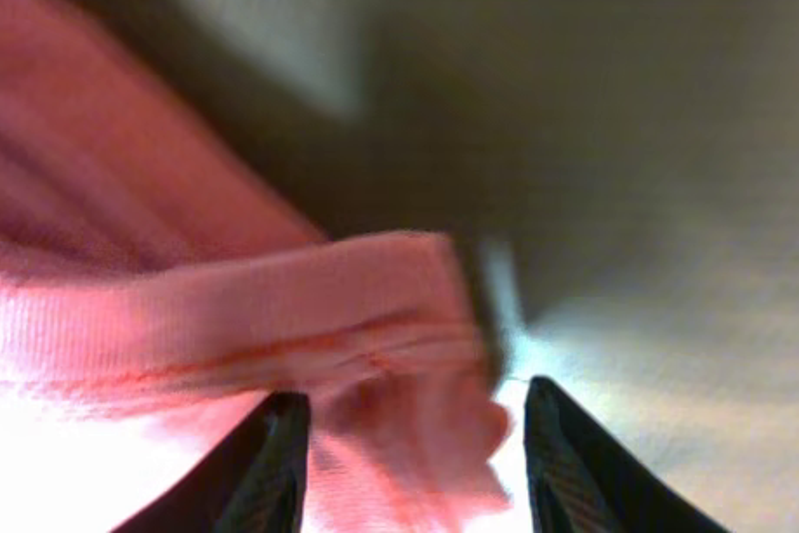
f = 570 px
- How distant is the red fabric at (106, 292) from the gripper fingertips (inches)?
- 2.2in away.
